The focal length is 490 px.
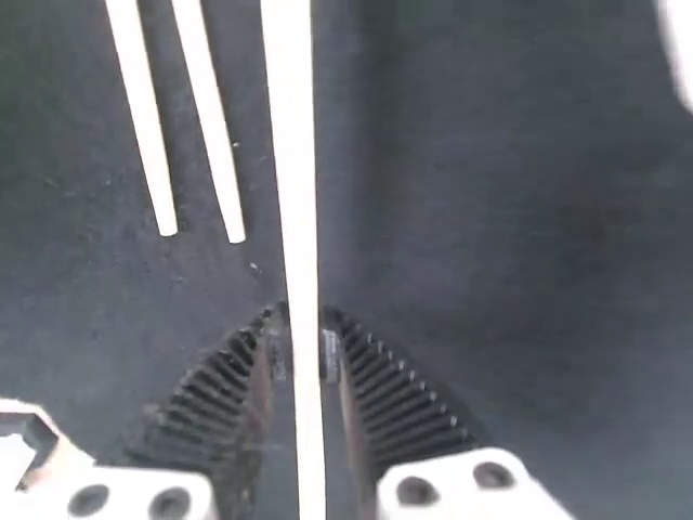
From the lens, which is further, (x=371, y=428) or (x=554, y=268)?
(x=554, y=268)

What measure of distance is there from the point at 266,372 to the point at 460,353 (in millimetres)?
81

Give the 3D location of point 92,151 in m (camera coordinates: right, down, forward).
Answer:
(-0.066, -0.027, 0.131)

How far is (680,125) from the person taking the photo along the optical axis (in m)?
0.140

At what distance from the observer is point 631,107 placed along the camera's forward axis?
0.137 metres

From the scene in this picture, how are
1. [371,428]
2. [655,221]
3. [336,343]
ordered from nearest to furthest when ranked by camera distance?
[371,428] → [336,343] → [655,221]

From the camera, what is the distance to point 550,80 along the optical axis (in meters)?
0.132

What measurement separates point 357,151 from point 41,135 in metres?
0.083

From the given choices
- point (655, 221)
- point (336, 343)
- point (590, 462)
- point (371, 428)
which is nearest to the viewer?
point (371, 428)

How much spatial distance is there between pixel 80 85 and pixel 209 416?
0.090 meters

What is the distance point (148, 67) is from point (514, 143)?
3.91 inches

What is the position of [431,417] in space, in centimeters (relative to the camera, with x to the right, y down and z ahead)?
(1.7, 3.1, 9.2)

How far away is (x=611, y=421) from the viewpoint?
0.599 feet

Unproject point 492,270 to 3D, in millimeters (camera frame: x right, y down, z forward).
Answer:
(47, 5, 154)

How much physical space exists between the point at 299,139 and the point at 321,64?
3.8 centimetres

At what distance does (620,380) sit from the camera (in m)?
0.175

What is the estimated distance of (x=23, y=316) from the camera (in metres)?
0.149

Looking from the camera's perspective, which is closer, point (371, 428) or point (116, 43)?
point (371, 428)

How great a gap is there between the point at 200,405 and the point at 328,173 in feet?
0.237

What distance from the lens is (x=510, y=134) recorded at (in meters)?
0.137

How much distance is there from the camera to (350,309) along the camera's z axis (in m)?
0.156

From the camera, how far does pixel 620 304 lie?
162 millimetres
